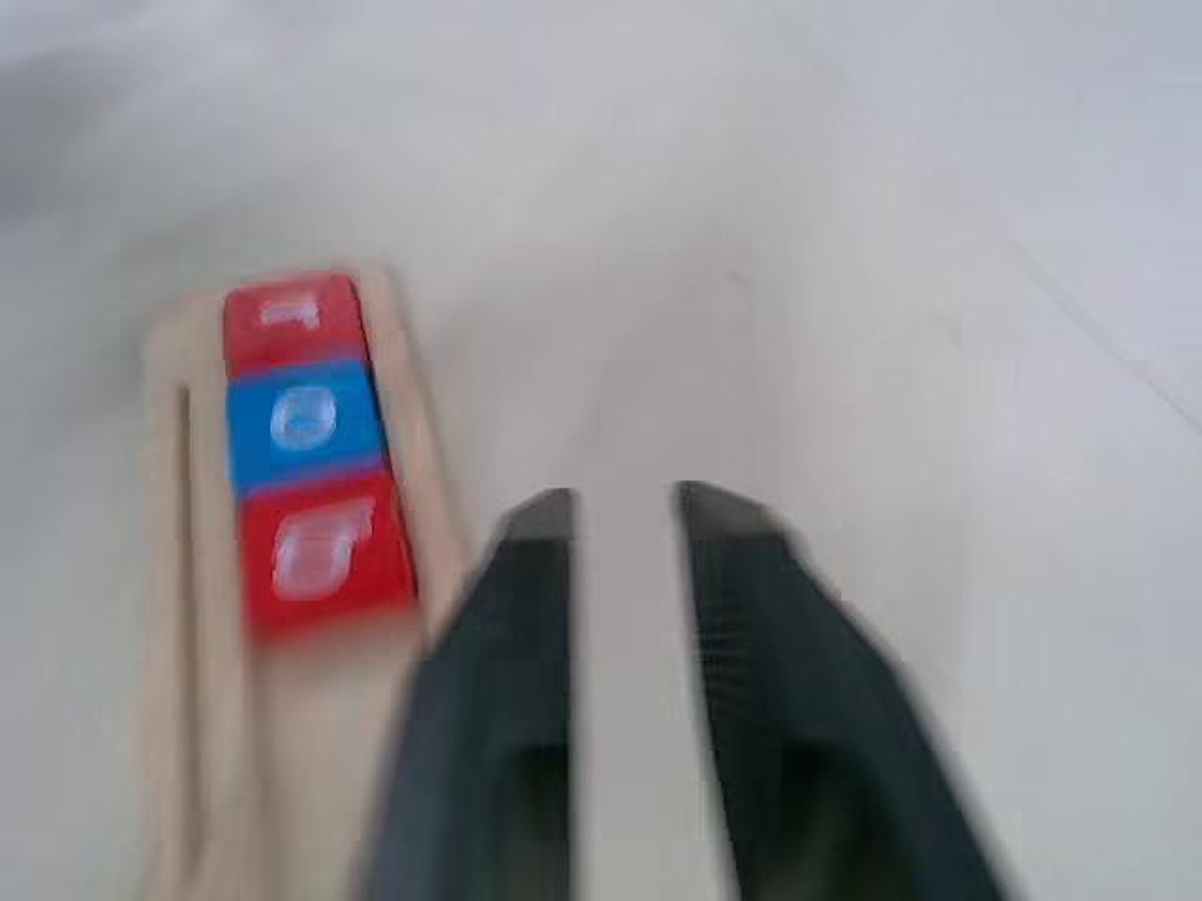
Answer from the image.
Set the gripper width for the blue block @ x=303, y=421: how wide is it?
3.0 cm

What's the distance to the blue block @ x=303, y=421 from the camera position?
15.3 cm

